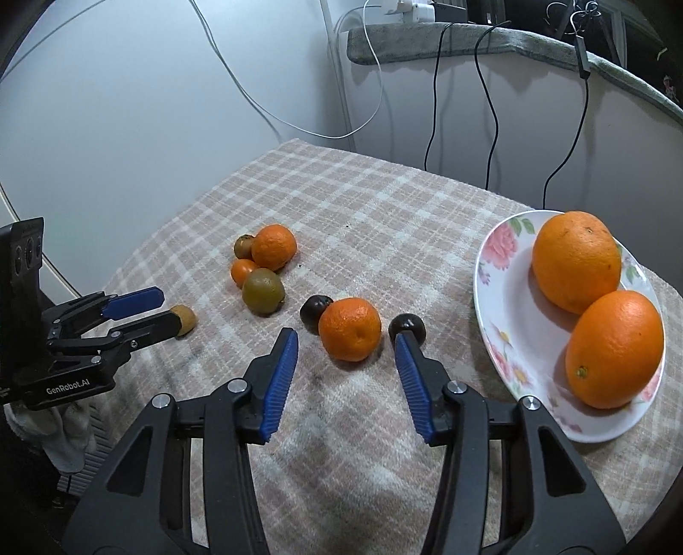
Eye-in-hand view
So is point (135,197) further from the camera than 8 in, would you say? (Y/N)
Y.

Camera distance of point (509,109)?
Point (509,109) sits 11.4 in from the camera.

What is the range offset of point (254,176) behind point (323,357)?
The distance from the camera to point (254,176) exceeds that to point (323,357) by 7.7 in.

